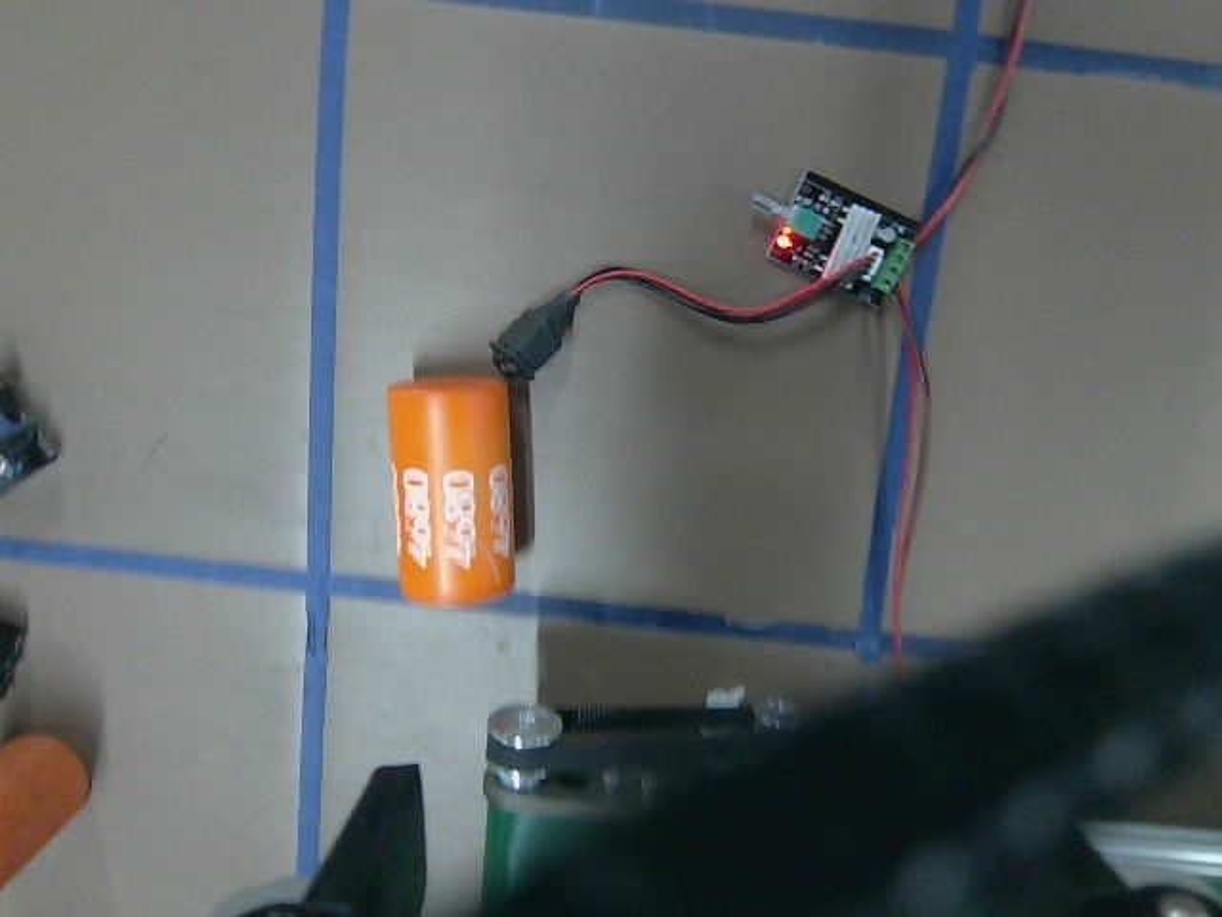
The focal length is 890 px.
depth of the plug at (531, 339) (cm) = 34.2
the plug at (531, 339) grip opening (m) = 0.020
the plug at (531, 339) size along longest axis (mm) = 42
